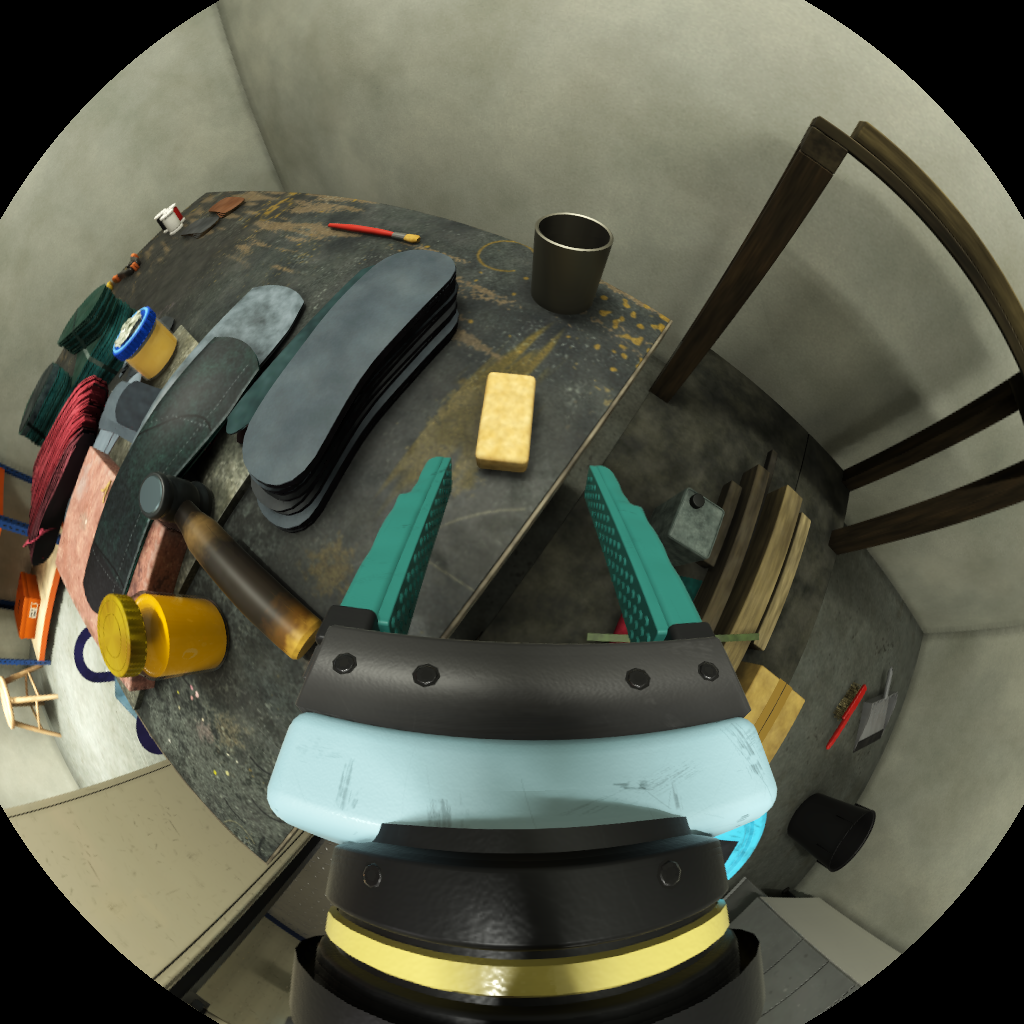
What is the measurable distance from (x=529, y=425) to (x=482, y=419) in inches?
1.25

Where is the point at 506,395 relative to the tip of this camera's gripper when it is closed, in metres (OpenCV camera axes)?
(-0.007, -0.064, 0.068)

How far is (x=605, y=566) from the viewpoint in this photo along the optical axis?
1.943 ft

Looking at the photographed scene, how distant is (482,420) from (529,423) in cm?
3.1

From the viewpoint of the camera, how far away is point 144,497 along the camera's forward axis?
6.12 inches

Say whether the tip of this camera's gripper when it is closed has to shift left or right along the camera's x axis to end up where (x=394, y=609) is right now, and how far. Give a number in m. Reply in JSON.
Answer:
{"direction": "left", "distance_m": 0.032}

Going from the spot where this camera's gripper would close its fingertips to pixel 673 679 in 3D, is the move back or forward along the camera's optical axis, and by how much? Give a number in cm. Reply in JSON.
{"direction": "back", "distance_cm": 11.2}

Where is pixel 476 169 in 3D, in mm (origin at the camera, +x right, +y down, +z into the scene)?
(-103, -992, 686)

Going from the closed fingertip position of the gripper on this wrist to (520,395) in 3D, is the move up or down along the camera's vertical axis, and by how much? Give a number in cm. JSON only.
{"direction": "up", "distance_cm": 6.4}

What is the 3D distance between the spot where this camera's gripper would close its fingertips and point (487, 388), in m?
0.101

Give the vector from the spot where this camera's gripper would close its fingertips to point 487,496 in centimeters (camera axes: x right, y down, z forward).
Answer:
(-2.0, 0.6, 7.4)

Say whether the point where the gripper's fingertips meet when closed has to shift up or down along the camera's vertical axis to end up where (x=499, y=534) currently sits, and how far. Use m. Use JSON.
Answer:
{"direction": "down", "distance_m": 0.032}

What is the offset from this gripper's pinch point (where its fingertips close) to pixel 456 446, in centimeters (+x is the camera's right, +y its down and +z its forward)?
(-4.3, -3.0, 8.2)

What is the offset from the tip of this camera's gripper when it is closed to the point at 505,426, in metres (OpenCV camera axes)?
(-0.008, -0.040, 0.063)

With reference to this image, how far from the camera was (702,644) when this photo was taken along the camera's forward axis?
2.43 inches

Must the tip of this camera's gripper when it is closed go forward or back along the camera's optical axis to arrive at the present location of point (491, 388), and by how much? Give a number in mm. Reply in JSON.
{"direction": "forward", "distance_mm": 70}

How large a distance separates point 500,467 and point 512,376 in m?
0.067

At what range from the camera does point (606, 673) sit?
0.186 ft

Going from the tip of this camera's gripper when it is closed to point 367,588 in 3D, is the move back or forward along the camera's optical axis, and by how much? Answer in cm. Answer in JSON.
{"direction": "back", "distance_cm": 8.3}

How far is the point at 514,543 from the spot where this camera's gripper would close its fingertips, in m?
0.076
